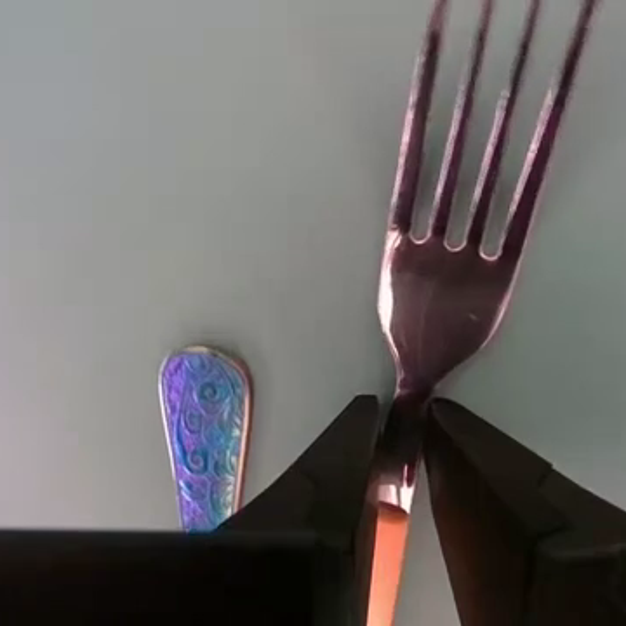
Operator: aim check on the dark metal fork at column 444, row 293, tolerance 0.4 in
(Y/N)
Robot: N
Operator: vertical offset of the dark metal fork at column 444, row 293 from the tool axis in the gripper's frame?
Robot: up by 0.9 in
